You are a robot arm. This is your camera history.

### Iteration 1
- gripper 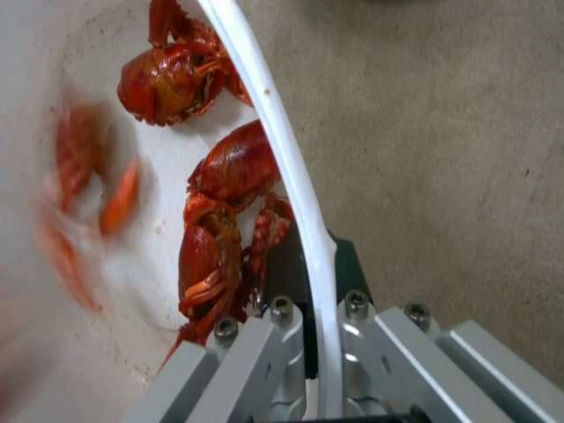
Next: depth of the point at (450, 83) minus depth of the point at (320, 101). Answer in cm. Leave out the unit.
-10.8


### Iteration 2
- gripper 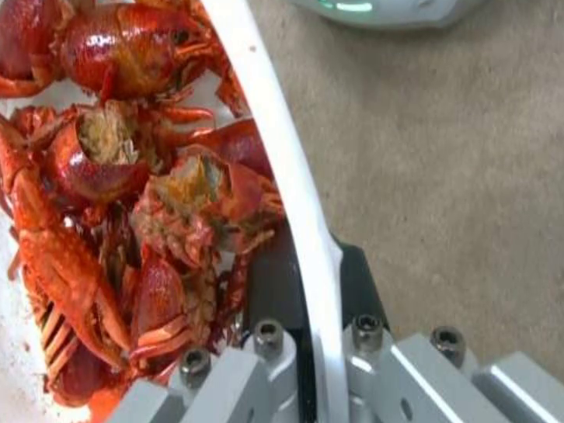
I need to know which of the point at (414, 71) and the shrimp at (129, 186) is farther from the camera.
point at (414, 71)

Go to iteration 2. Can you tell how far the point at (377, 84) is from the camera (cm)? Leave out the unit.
81.7

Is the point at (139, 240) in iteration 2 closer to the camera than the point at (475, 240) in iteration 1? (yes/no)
Yes.

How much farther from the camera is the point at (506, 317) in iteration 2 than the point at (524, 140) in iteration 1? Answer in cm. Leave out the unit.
11.1

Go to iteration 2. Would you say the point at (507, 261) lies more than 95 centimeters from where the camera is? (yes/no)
No.

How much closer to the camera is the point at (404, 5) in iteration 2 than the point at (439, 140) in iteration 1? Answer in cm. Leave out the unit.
9.1

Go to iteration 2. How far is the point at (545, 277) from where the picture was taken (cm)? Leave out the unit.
70.6

